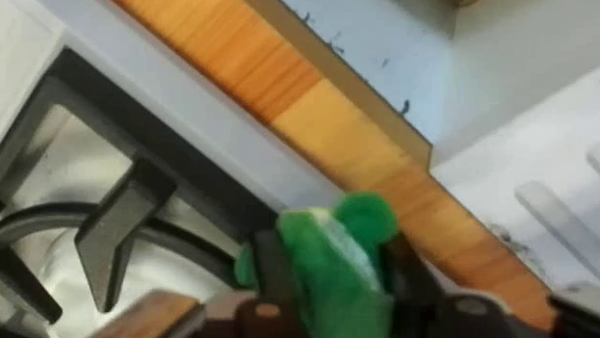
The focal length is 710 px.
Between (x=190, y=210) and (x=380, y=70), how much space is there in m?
0.06

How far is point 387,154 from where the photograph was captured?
7.07 inches

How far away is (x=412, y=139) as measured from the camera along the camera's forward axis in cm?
18.5

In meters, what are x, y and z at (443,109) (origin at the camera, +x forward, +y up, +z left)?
(0.200, 0.016, -0.039)

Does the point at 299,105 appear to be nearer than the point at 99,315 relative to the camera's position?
Yes

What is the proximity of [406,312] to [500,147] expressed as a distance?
2.03 inches

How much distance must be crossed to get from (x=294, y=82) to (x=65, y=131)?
0.06 m

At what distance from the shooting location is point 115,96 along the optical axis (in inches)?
6.50

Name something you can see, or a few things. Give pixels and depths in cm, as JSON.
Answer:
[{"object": "green toy", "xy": [347, 310], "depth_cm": 14.8}]

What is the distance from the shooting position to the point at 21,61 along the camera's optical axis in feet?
0.56

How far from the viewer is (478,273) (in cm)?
19.5

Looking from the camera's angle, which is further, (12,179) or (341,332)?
(12,179)

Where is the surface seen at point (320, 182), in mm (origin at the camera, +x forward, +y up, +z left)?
(181, -3, -5)

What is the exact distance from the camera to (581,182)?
17.2cm

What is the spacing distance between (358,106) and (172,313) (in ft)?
0.25

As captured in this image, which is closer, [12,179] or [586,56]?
[586,56]

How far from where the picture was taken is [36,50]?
0.17 meters

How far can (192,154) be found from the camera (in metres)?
0.17
